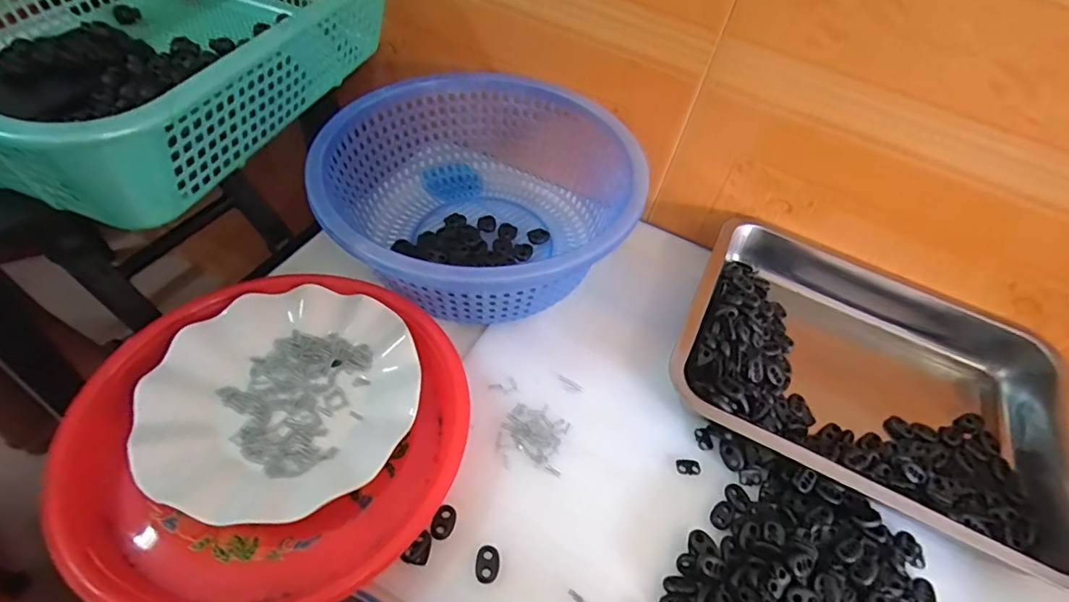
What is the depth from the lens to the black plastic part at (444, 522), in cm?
35.7
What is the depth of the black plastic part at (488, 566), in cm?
34.6
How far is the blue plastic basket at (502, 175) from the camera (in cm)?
49.6
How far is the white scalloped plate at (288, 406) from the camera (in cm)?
39.3
